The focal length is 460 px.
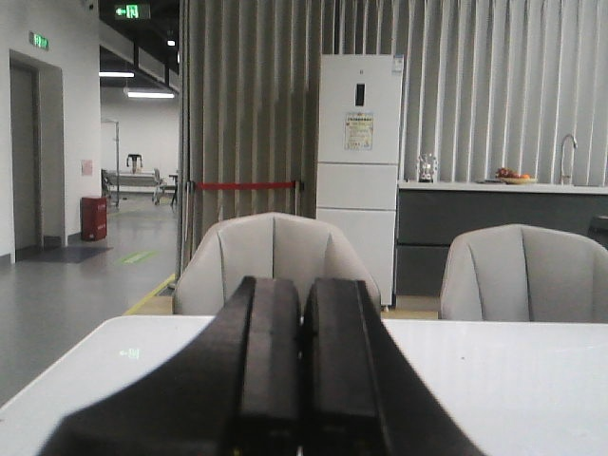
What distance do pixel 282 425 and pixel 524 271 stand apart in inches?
47.17

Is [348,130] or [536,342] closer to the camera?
[536,342]

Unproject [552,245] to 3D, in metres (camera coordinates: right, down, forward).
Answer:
(0.596, 0.093, 1.131)

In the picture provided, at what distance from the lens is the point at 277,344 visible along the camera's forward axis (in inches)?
3.50

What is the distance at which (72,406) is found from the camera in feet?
1.873

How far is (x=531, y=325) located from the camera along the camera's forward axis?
916 mm

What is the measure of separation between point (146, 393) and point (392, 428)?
0.037m

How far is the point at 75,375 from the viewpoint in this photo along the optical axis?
65.1 cm

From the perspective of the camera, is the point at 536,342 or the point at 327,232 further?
the point at 327,232

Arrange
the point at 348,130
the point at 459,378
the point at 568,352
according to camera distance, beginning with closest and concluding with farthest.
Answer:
the point at 459,378, the point at 568,352, the point at 348,130

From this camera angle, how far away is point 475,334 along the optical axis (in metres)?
0.853

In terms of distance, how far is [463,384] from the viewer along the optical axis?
65.2 centimetres

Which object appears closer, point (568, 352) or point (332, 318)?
point (332, 318)

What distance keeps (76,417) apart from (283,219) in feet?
3.915

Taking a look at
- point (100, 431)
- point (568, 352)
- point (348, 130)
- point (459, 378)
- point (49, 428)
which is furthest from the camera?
point (348, 130)

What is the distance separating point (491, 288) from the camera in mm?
1105

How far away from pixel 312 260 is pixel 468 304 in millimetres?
389

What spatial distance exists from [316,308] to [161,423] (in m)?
0.043

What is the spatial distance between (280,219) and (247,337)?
1.170m

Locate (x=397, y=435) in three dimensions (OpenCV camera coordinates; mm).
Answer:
(13, 33, 68)

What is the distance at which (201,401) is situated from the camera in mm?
71

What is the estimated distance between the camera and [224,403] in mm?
71

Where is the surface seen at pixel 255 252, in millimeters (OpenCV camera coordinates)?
(-129, 118, 1210)
